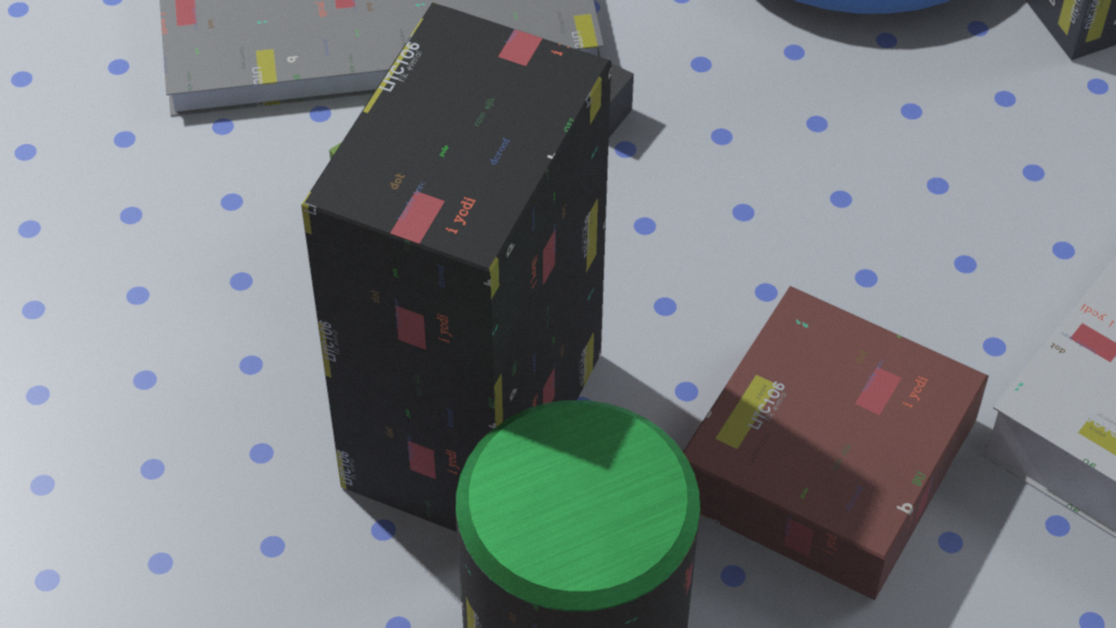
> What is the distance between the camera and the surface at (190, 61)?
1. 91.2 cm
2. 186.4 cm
1
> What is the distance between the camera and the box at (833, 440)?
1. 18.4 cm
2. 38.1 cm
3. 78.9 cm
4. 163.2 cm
3
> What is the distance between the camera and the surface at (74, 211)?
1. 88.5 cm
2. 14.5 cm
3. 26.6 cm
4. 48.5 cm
1
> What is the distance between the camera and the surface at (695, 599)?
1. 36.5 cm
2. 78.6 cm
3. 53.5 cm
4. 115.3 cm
2
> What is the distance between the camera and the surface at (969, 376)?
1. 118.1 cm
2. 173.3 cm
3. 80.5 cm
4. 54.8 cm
3
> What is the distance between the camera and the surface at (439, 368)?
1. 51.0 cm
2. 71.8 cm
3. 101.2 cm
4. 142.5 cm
2
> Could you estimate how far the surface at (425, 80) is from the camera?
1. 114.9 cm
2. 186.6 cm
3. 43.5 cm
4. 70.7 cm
4
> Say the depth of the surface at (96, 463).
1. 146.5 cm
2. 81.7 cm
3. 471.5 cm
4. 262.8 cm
2
